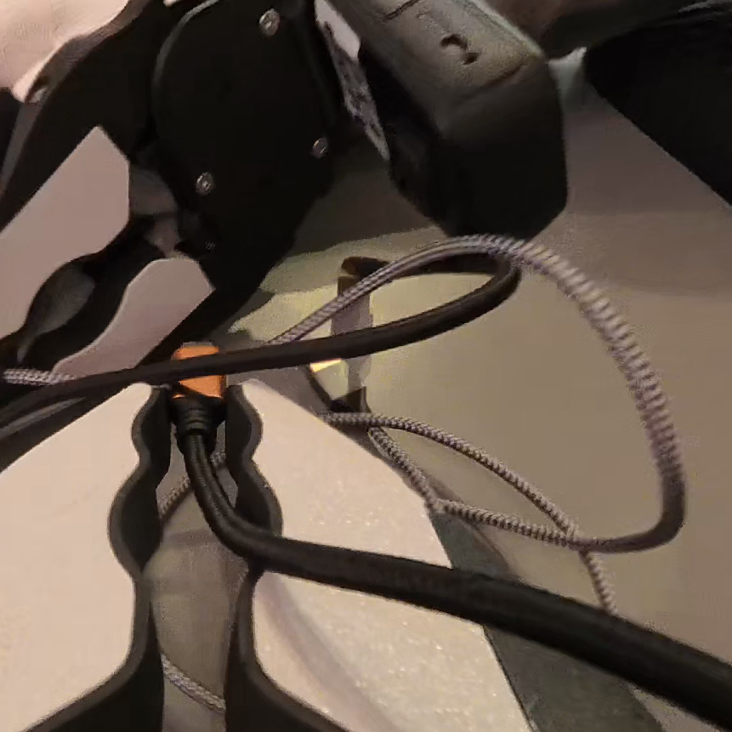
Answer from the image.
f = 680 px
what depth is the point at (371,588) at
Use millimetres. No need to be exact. It's about 76 mm away.
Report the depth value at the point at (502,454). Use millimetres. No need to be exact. About 240 mm.
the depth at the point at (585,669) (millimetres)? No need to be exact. Somewhere near 77 mm.
